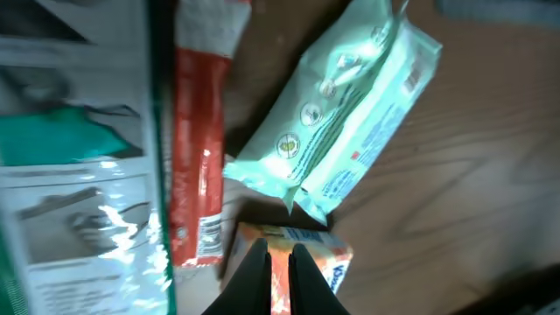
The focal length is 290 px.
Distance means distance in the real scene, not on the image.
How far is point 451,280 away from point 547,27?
0.784ft

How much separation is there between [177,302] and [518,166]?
1.020 ft

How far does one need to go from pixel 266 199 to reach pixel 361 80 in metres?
0.090

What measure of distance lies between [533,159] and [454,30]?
173 mm

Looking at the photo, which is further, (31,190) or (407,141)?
(407,141)

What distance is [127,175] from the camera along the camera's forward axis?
12.9cm

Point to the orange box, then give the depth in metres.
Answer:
(279, 273), 0.163 metres

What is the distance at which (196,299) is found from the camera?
186mm

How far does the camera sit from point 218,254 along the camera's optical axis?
17.1cm

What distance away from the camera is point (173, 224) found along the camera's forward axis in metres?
0.152

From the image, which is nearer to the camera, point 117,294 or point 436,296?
point 117,294

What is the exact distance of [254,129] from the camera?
0.160m

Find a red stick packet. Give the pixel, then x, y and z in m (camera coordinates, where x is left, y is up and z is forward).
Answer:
(197, 166), at (0.043, -0.004, 0.142)

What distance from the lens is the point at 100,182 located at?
0.409ft

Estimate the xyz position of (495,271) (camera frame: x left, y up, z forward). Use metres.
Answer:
(-0.240, -0.128, 0.317)

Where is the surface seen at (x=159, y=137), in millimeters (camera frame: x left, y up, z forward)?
(58, 9, 134)

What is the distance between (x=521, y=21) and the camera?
0.664ft

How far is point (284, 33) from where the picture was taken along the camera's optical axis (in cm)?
14.8
